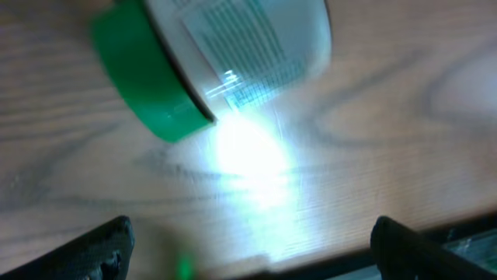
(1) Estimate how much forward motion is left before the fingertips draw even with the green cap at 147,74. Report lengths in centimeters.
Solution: approx. 1.8 centimeters
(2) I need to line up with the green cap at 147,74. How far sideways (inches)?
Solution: left 1.4 inches
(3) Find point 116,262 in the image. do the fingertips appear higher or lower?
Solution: higher
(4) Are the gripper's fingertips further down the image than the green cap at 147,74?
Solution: yes
